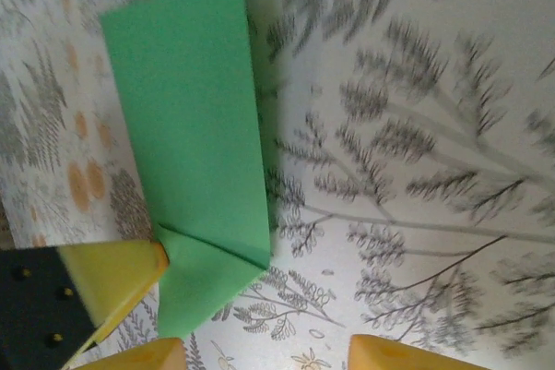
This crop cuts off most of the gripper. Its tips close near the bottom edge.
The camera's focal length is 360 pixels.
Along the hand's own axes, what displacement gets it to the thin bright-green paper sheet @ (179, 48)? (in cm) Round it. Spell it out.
three centimetres left, then seven centimetres up, then nine centimetres forward
